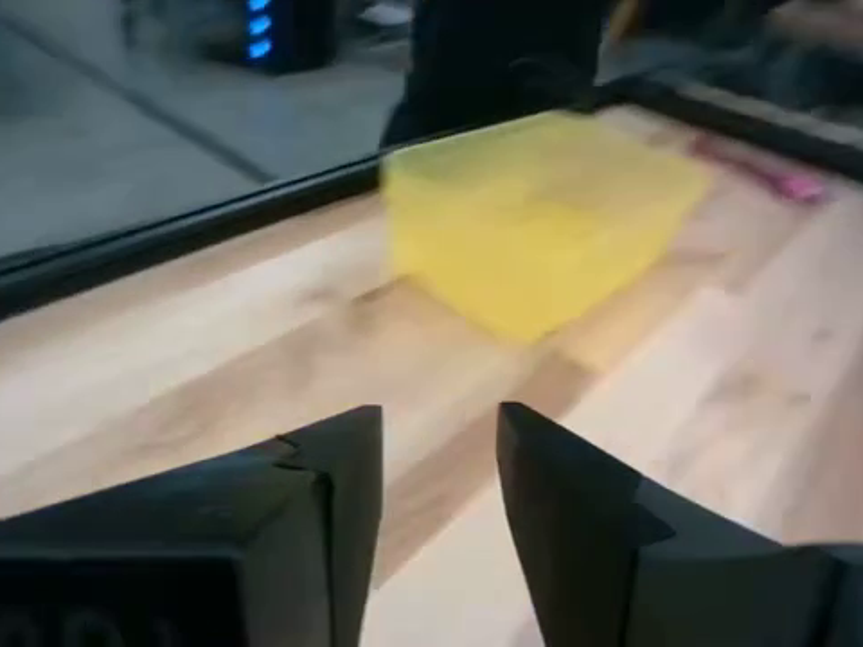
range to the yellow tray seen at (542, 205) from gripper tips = 15 inches.
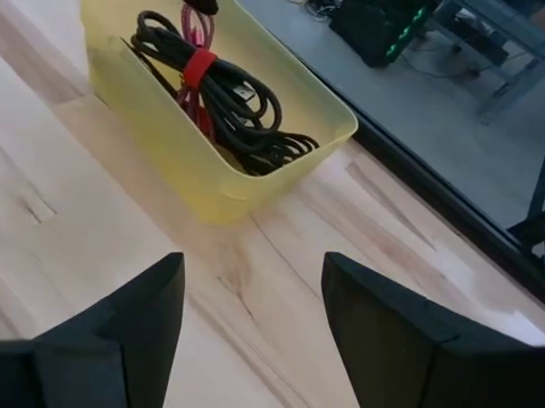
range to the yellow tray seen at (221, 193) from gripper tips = 4 inches.
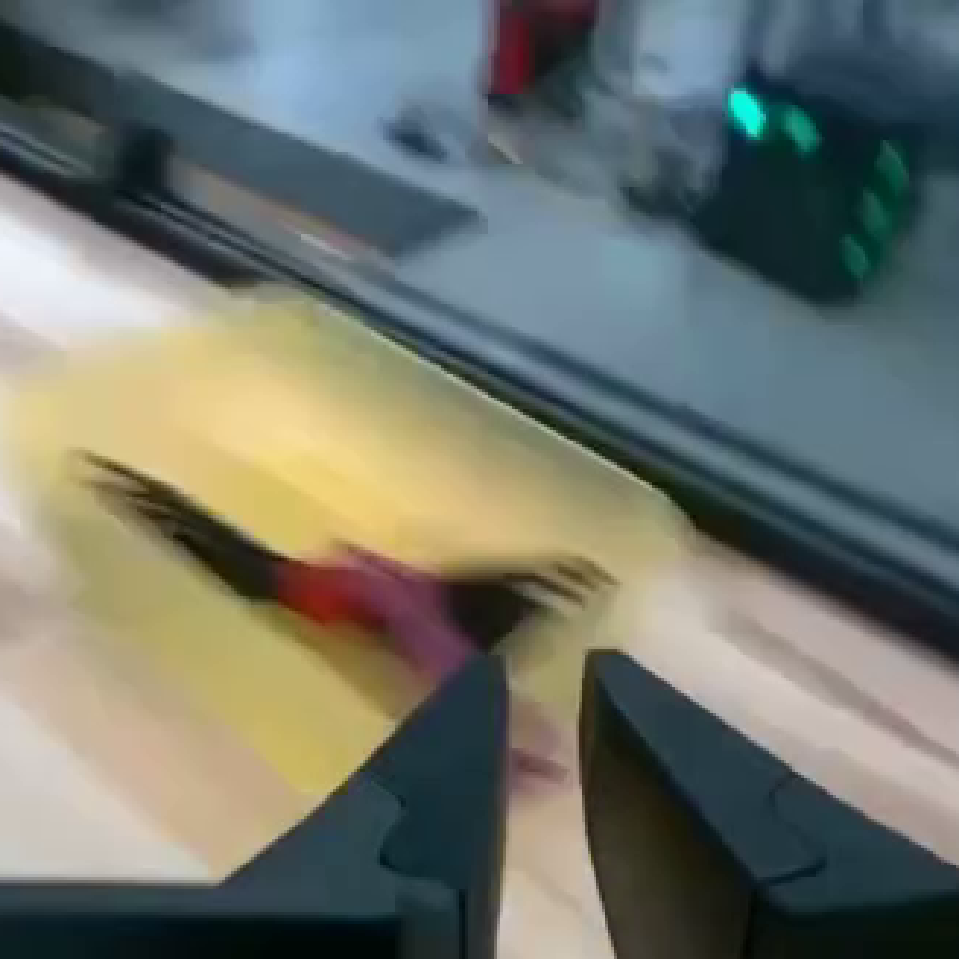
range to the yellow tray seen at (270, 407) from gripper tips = 12 inches.
